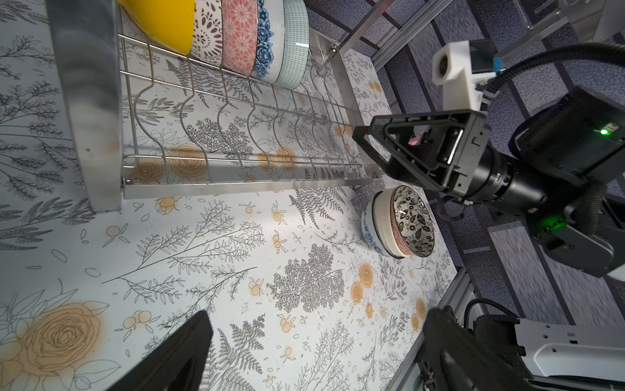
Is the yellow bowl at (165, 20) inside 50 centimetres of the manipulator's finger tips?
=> yes
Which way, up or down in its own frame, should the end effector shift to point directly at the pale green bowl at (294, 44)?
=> up
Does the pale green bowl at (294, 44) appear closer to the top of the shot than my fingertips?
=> yes
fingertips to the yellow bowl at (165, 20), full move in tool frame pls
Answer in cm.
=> 14.1 centimetres left, then 13.2 centimetres up, then 19.1 centimetres forward
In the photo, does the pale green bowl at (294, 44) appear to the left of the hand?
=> yes
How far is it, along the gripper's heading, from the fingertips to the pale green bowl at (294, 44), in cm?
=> 26.8 centimetres
